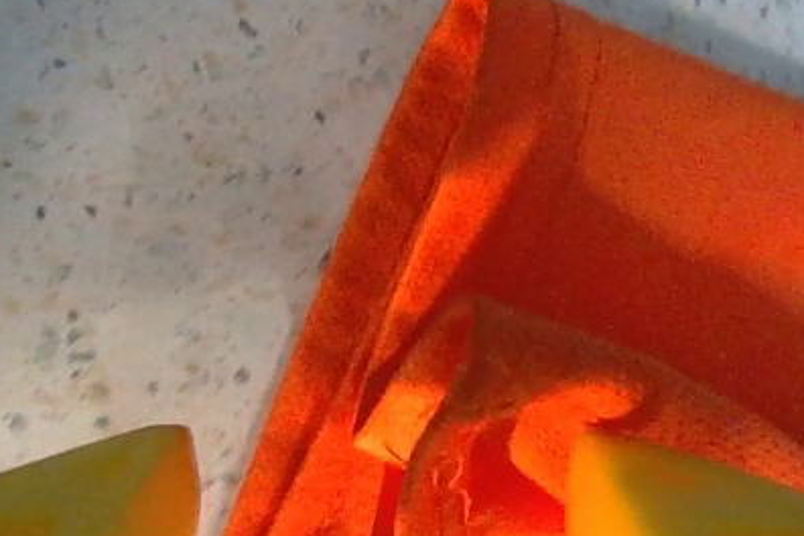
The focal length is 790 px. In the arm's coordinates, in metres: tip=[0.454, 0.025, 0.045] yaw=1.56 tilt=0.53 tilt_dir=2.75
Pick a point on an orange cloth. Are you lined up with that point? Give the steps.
Orange cloth: pixel (606, 236)
Going straight down, the gripper lands at: (346, 419)
Error right in the image ≈ 0.040 m
Error up in the image ≈ 0.026 m
Image right, in the arm's axes = (cos(yaw), sin(yaw)) = (cos(1.56), sin(1.56)) = (0.011, 1.000)
Image up, in the arm's axes = (-sin(yaw), cos(yaw)) = (-1.000, 0.011)
Move = error right · image right + error up · image up = 0.040 · (0.011, 1.000) + 0.026 · (-1.000, 0.011) = (-0.026, 0.040) m
New position = tip + move = (0.454, 0.025) + (-0.026, 0.040) = (0.428, 0.065) m
Distance to move = √((-0.026)² + 0.040²) = 0.048 m
Lined up (within 0.02 m)? 0.048 ≥ 0.02, so no
